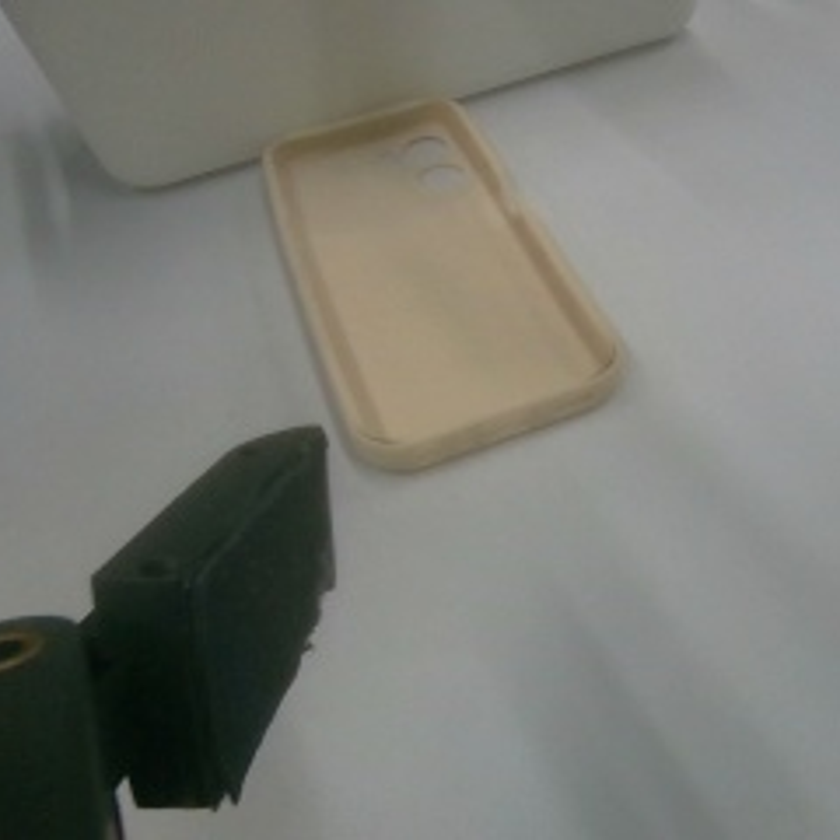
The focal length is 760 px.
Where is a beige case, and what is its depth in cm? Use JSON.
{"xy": [470, 348], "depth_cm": 23.6}
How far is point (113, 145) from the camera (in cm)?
27.5
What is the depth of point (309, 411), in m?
0.225
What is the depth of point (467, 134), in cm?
29.9
